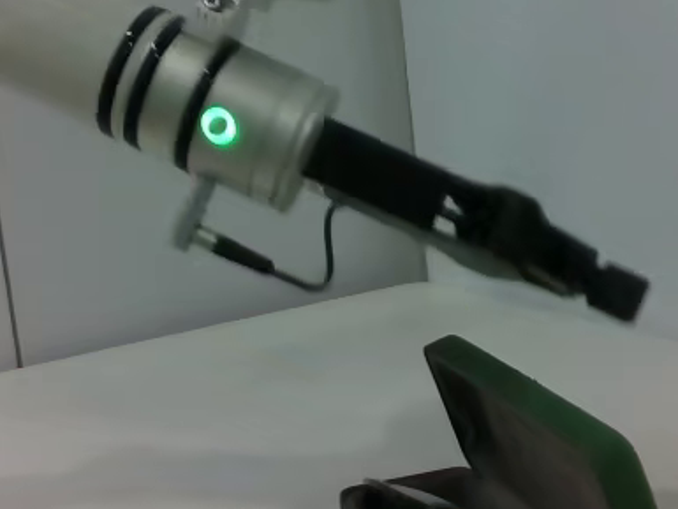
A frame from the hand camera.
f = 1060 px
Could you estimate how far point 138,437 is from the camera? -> I'd estimate 70.4 centimeters.
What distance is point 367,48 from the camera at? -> Around 102.0 centimeters.
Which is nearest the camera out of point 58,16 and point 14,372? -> It's point 58,16.
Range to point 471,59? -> 93.3 centimeters or so.
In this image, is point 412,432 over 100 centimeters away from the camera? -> No.
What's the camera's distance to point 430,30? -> 98.0 centimeters or so.
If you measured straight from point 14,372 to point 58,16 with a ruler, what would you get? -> approx 50.3 centimeters
